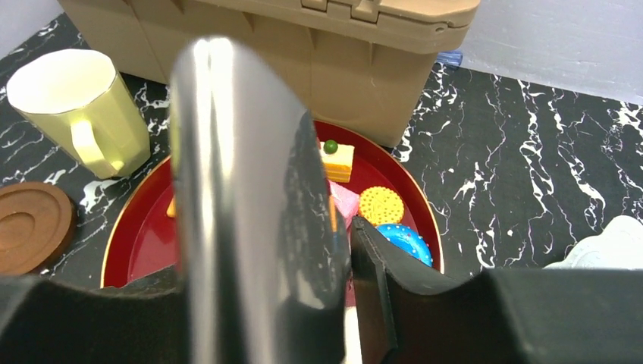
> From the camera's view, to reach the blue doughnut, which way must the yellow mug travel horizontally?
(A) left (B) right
(B)
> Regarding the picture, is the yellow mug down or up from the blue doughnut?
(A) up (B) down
(A)
